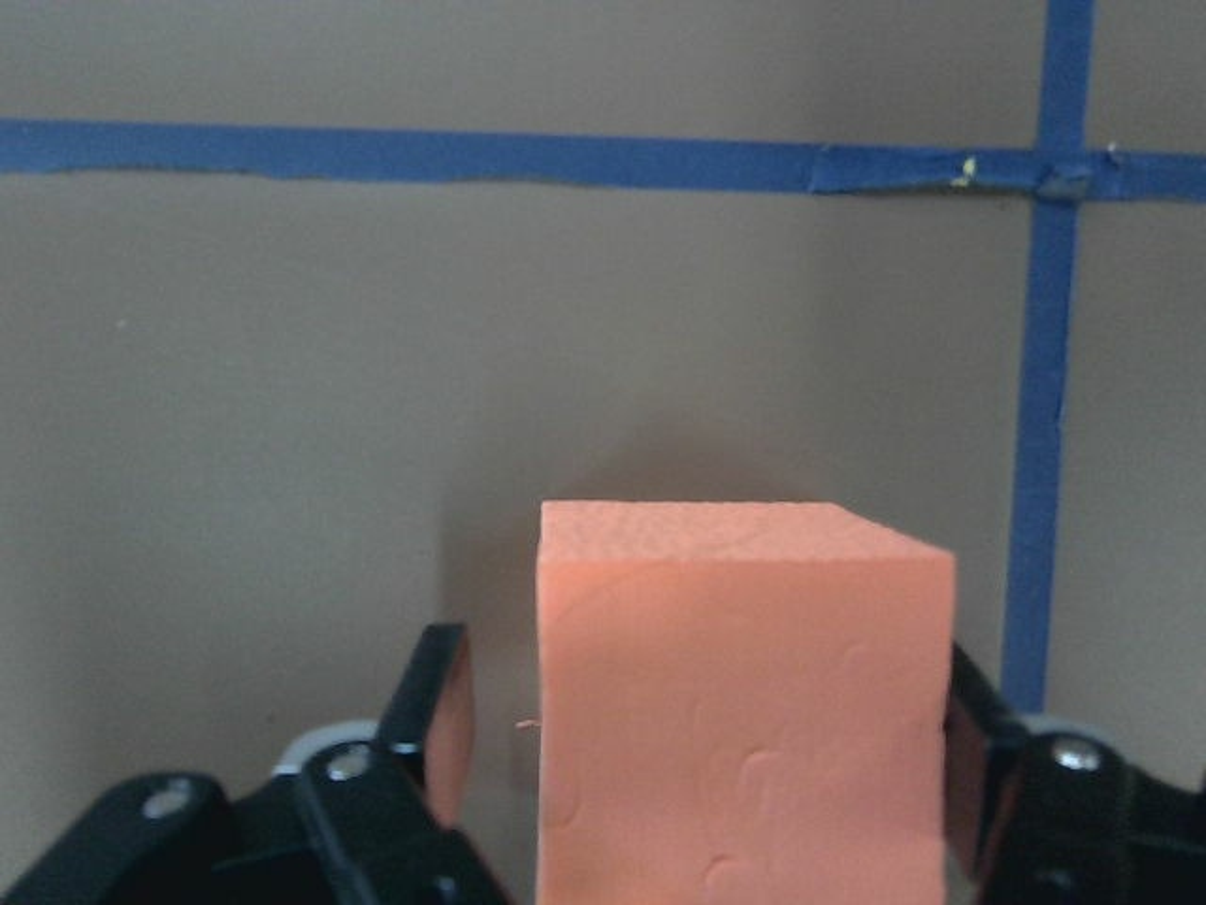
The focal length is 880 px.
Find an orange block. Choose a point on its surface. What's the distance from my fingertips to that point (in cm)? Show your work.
Where the fingertips would meet: at (681, 663), depth ≈ 15.9 cm
Orange block: at (747, 655), depth ≈ 12.0 cm
Forward = object depth - fingertip depth = 12.0 - 15.9 = -3.9 cm
Right of the fingertips ≈ 0.6 cm
Down from the fingertips ≈ -1.1 cm
Total distance = √(forward² + right² + down²) = √((-3.9)² + 0.6² + (-1.1)²) = 4.1 cm
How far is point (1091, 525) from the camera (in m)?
0.186
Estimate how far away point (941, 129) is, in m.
0.177
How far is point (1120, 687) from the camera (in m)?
0.190
